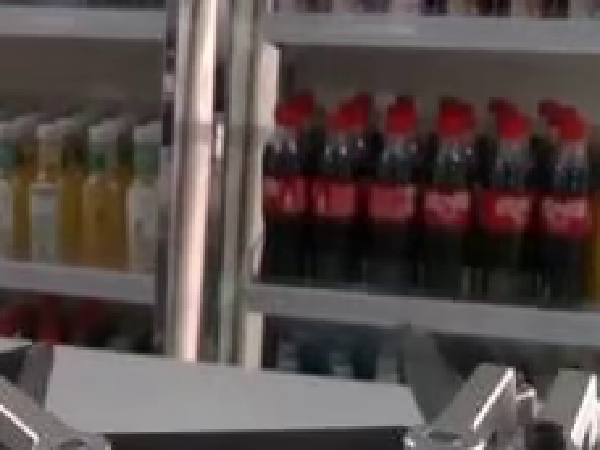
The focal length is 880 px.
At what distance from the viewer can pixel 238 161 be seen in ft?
3.712

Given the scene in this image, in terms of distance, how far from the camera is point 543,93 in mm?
1419

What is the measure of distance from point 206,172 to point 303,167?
0.530 ft

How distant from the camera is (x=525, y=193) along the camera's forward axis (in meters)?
1.118

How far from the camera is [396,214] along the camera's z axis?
45.02 inches

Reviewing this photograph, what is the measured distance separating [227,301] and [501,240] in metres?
0.356

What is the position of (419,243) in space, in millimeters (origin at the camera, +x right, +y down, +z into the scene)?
(152, 22, 1162)

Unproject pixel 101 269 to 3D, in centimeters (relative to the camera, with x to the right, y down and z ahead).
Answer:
(-27.7, 6.1, 119.5)

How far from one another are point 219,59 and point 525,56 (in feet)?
1.832

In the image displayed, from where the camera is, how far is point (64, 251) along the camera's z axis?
47.80 inches

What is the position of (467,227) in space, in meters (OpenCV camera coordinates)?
(0.208, 0.001, 1.141)

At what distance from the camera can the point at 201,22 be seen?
101.6 centimetres

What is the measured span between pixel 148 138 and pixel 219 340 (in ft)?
0.950

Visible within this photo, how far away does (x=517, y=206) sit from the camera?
111.8 centimetres

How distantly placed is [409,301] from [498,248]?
0.428 feet

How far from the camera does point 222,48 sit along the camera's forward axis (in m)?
1.091

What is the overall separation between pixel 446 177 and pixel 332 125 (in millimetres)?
161

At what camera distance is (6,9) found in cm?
116.6
